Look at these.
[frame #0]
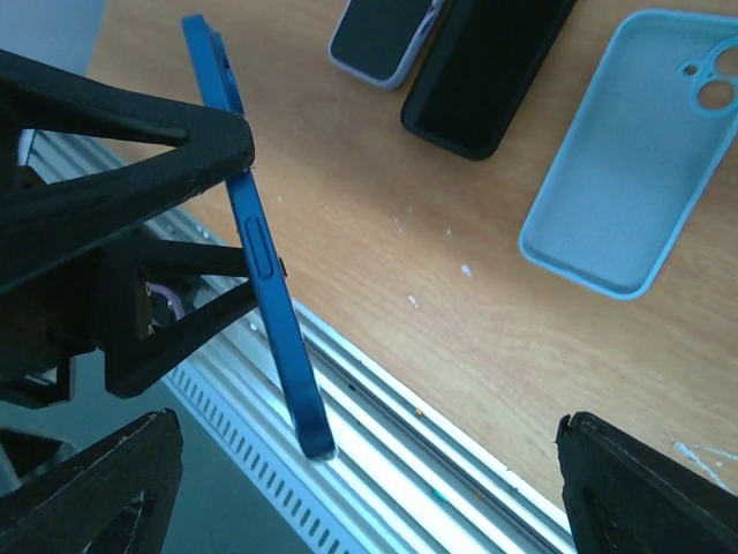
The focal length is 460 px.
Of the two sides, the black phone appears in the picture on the right.
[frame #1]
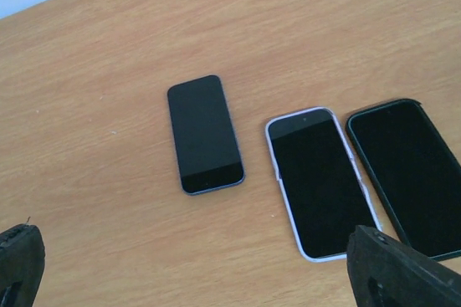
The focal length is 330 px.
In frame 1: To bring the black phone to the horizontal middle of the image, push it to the left.
